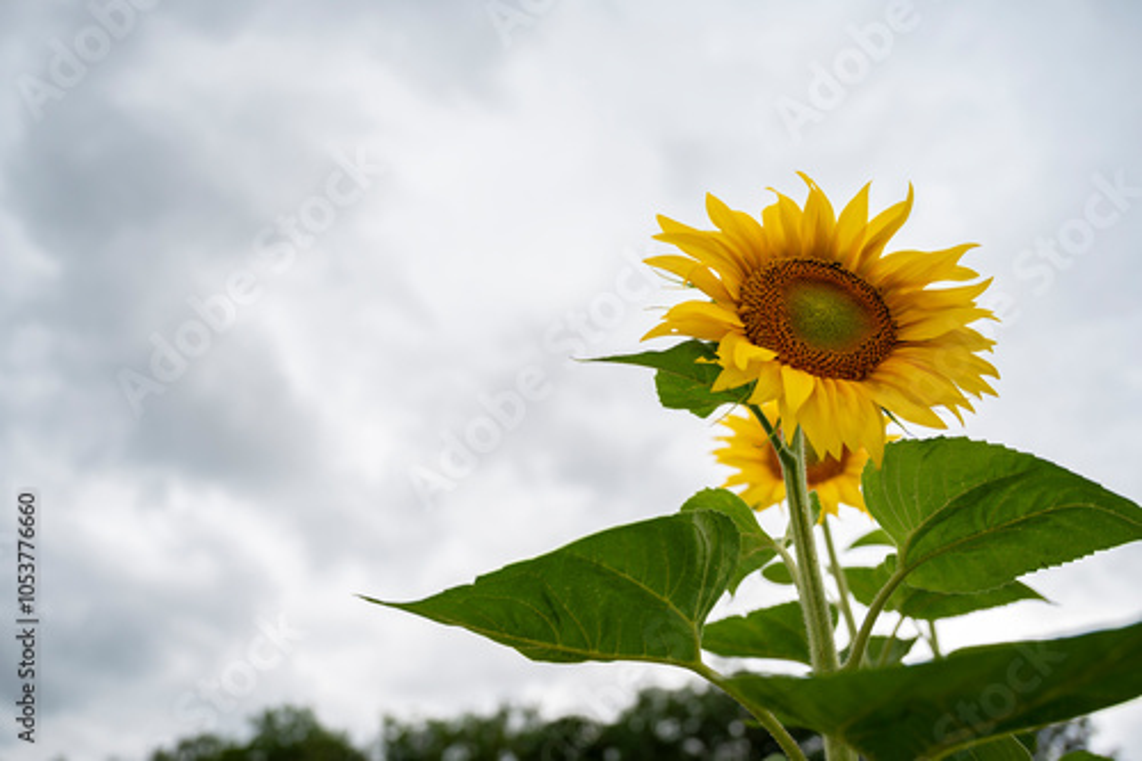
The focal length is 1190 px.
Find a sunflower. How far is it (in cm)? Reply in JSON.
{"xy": [832, 316], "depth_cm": 70.9}
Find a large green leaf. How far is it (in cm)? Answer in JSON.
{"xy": [604, 593], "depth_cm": 59.9}
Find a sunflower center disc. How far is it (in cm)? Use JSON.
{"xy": [818, 318], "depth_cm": 70.0}
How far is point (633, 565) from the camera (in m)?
0.601
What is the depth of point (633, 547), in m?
0.596
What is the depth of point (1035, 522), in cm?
61.7
